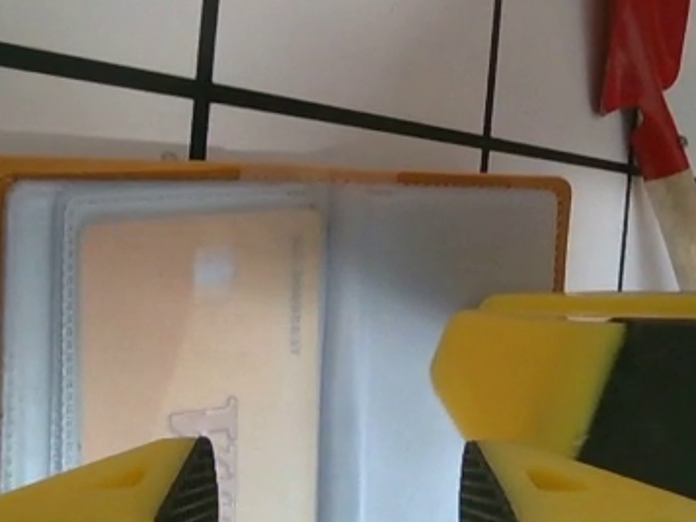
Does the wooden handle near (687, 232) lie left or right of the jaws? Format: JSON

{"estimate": "right"}

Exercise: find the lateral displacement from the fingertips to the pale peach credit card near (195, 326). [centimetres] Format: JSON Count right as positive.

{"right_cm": -2.6}

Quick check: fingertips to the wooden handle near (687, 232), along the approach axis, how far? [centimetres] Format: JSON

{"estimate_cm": 17.8}

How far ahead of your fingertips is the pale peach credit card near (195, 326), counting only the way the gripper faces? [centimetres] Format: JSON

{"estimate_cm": 4.5}

